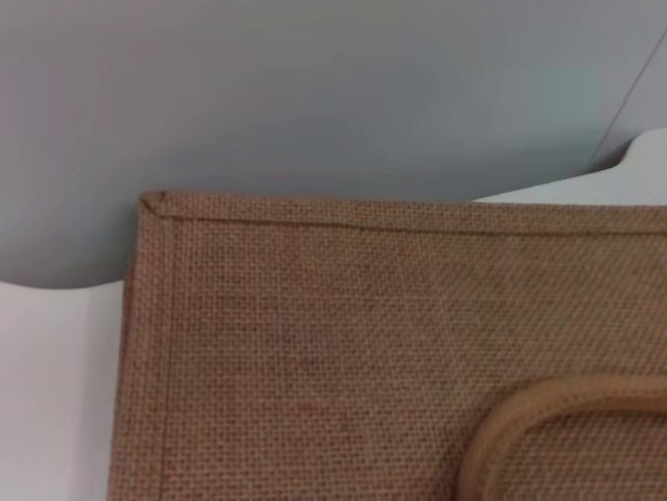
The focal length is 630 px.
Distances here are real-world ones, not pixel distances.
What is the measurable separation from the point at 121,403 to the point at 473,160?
7.65 inches

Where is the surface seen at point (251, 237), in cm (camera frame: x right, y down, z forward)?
(-3.0, -0.6, 25.0)

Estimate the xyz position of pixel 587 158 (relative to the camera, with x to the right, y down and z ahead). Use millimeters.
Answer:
(137, -50, 336)

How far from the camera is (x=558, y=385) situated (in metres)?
0.230

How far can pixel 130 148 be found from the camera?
240 millimetres

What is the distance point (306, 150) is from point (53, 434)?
0.145 m

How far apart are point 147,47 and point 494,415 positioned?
172mm

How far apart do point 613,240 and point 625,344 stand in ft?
0.165

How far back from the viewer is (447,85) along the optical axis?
26.8 centimetres

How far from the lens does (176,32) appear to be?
0.211 meters

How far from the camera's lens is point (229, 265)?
0.242 m

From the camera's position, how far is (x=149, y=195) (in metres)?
0.251

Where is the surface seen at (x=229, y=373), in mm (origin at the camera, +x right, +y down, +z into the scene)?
(-34, 42, 221)

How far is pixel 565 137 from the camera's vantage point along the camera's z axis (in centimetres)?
31.8

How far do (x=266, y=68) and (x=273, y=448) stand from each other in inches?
5.26

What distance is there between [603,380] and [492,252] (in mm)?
65

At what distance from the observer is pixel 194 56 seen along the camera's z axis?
0.220 m

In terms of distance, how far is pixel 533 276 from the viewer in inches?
10.38
